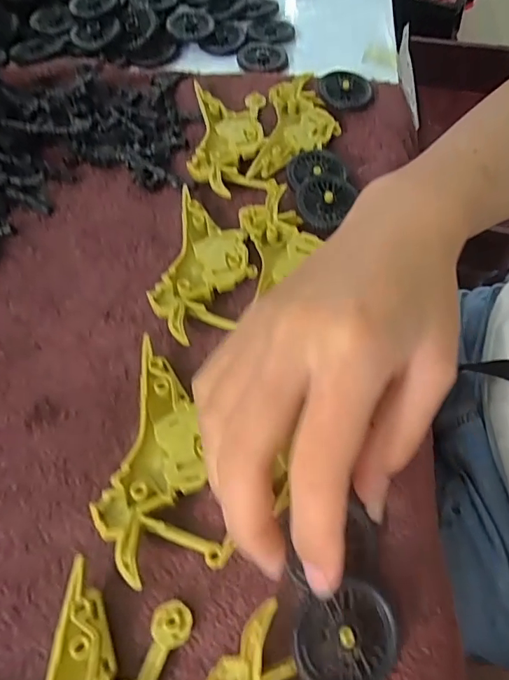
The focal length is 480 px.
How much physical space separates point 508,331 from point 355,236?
0.221 meters

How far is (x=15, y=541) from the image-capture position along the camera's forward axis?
0.215 meters

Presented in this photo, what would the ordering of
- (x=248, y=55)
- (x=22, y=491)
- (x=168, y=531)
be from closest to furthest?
1. (x=168, y=531)
2. (x=22, y=491)
3. (x=248, y=55)

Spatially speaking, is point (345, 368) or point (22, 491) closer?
point (345, 368)

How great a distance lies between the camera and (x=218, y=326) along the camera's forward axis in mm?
253

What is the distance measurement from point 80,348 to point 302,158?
6.67 inches

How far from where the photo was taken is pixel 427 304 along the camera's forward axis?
0.157 m

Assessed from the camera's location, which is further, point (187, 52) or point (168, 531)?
point (187, 52)

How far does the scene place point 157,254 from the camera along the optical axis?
0.284 m

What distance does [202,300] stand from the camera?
25.7 cm

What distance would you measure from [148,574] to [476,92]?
40.76 inches

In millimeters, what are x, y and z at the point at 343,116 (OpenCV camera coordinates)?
(63, -152, 323)

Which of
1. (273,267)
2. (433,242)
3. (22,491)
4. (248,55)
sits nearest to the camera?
(433,242)

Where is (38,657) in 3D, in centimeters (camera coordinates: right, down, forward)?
(-7.7, 11.7, 19.1)

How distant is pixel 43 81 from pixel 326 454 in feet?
1.153

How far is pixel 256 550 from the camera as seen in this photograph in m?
0.155

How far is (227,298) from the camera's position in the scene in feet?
0.863

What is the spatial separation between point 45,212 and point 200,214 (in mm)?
97

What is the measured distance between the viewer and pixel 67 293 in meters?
0.283

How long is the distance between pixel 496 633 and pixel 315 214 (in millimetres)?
312

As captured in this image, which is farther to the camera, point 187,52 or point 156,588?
point 187,52

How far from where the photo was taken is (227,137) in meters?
0.320

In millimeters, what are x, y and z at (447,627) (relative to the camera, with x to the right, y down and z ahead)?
(80, 118, 184)
